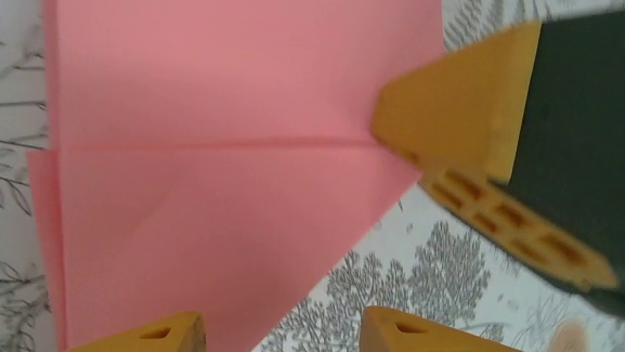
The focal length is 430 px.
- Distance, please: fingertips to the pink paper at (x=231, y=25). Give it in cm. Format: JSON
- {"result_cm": 7}
